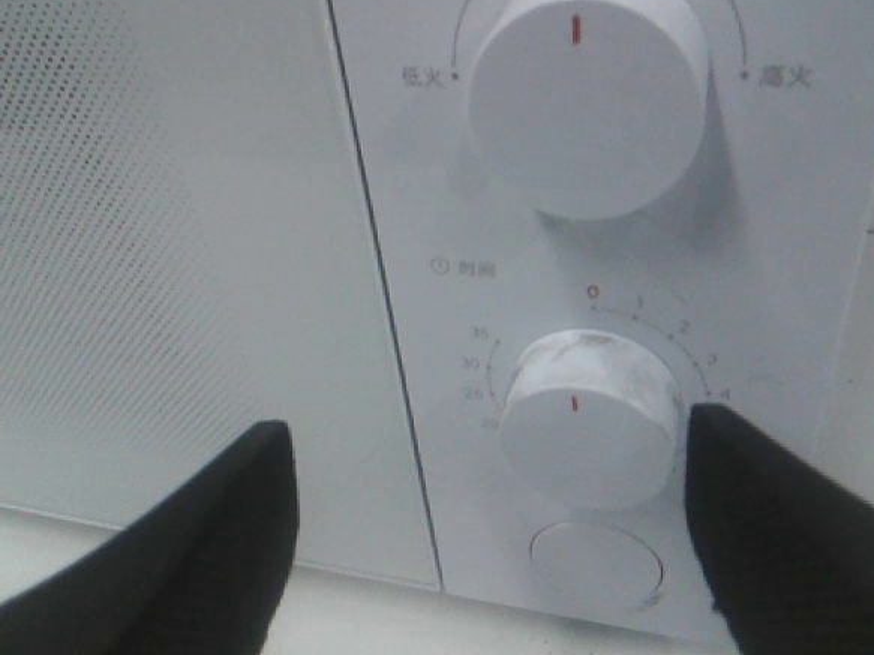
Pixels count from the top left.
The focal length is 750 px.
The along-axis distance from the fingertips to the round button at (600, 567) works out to 6.1cm.
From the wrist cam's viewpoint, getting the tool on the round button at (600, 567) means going down.
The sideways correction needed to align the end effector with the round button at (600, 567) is 2.7cm to the right.
